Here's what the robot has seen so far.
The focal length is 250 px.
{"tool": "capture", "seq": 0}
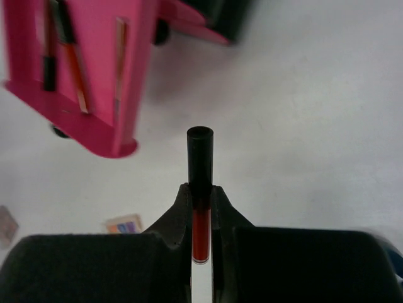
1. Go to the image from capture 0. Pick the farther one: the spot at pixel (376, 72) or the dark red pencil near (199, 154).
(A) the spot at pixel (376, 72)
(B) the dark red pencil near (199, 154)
(A)
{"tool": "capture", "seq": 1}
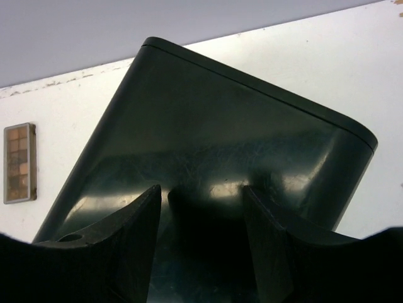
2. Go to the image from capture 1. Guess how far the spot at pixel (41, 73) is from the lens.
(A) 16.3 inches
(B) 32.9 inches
(A)
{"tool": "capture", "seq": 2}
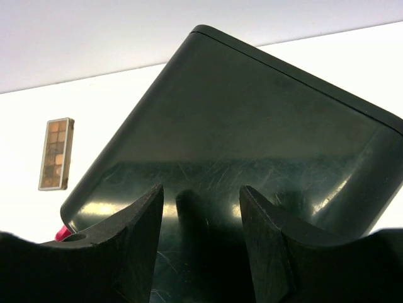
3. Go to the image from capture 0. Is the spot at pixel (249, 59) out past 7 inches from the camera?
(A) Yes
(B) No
(A)
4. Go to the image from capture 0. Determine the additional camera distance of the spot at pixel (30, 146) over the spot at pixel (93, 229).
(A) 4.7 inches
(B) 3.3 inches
(B)
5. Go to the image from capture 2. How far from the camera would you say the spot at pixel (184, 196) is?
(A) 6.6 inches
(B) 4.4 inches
(A)
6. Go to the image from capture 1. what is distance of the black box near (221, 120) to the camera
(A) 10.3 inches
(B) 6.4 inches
(B)
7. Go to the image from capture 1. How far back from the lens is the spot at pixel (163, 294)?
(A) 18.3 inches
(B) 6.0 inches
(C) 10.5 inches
(B)
